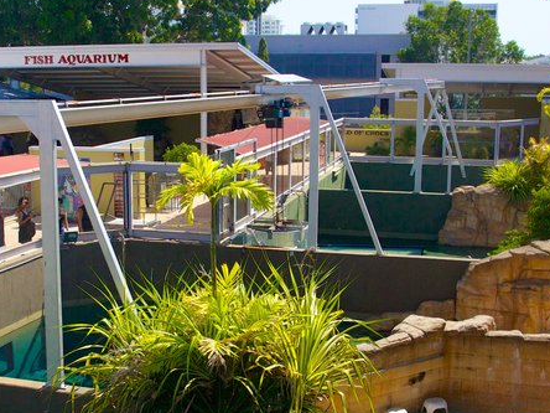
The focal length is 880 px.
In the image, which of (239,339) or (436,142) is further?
(436,142)

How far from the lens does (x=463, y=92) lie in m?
33.8

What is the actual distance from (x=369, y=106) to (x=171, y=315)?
47.8 metres

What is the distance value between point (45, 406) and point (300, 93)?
30.9 feet

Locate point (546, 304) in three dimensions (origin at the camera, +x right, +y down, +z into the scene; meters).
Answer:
(4.34, 1.58, 14.52)

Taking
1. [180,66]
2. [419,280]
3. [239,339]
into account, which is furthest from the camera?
[180,66]

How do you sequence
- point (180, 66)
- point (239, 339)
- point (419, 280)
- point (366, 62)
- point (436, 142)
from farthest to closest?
point (366, 62), point (436, 142), point (180, 66), point (419, 280), point (239, 339)

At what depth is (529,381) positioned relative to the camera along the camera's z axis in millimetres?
10980

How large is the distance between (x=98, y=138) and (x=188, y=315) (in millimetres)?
25919

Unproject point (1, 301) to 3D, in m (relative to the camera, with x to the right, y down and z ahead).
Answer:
(-5.03, 1.75, 15.72)

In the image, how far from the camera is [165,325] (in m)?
7.84

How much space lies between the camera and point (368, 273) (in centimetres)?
1441

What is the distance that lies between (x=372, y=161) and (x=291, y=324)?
72.3ft

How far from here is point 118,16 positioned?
31.6 m

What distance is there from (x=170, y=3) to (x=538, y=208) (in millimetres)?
18895

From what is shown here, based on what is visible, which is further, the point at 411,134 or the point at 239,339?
the point at 411,134

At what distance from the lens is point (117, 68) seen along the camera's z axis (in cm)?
2769

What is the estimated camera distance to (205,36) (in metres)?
33.5

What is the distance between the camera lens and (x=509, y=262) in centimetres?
1419

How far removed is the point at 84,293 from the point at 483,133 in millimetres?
19535

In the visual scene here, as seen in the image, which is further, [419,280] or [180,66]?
[180,66]

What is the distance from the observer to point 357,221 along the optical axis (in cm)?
2360

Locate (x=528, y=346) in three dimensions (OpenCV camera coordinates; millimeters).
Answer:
(3057, 1706, 10930)
